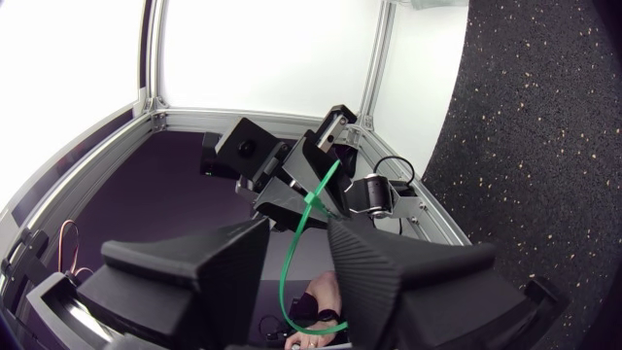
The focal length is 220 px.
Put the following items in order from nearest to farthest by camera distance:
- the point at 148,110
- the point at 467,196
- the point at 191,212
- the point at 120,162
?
1. the point at 467,196
2. the point at 120,162
3. the point at 148,110
4. the point at 191,212

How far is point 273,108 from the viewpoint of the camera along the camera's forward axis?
73.2 centimetres

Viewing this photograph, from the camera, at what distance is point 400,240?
0.078 metres

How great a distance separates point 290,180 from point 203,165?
11.8 cm

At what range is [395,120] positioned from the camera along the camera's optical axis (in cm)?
59.1

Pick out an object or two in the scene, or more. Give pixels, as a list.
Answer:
- green cable tie (316,194)

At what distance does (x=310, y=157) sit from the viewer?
174mm

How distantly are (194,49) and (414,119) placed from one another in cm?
68.9

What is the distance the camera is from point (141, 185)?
61.96 inches

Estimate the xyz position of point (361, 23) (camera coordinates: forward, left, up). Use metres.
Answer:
(0.607, -0.196, 0.464)

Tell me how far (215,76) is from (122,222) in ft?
4.616

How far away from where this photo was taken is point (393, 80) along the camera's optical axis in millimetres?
599

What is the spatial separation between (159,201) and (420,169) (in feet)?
5.793

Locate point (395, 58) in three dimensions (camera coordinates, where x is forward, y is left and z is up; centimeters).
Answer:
(57.9, -28.5, 32.2)

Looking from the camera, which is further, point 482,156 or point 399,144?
point 399,144

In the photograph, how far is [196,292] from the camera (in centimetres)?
4.9

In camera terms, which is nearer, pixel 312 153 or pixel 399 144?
pixel 312 153

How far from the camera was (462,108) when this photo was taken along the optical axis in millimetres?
328
